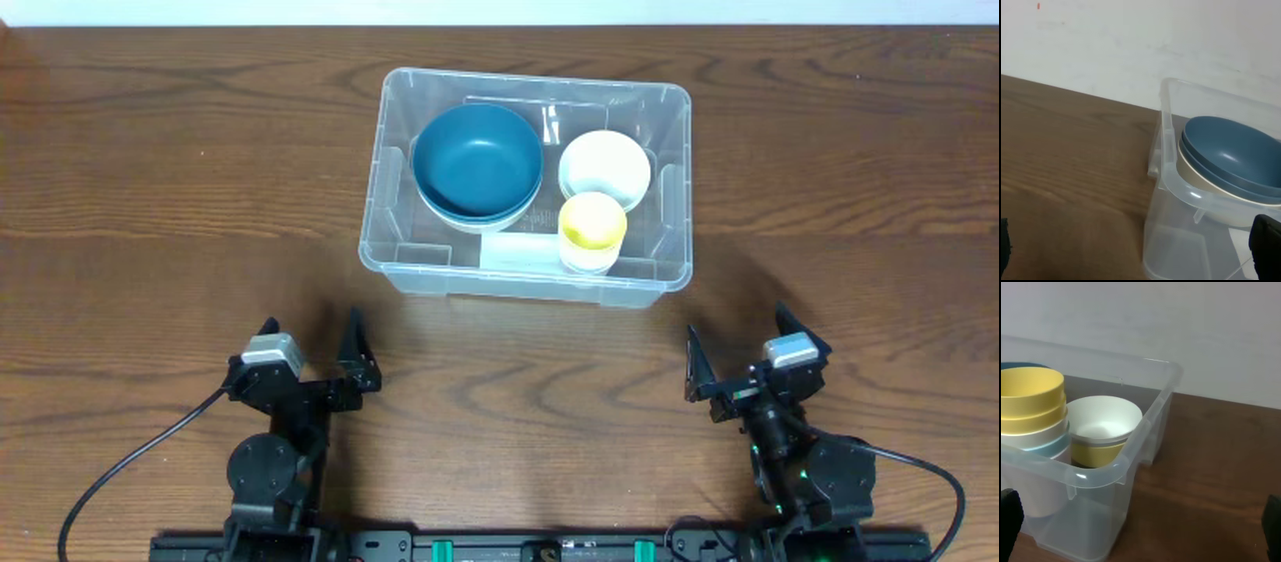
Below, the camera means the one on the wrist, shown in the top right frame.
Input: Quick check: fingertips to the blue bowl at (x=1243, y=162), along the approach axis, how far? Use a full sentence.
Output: The gripper's remaining advance to be level with the blue bowl at (x=1243, y=162) is 11 in.
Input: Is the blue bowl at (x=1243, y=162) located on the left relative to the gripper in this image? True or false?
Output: False
